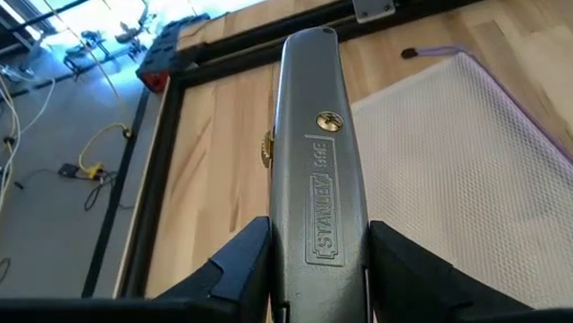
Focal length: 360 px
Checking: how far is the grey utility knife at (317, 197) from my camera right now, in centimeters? approximately 10.4 cm
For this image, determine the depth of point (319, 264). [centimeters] approximately 9.2 cm
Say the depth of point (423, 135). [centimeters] approximately 36.6 cm
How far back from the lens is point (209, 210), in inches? approximately 16.2 in
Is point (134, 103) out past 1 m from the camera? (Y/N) Y
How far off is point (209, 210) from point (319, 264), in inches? approximately 13.3 in
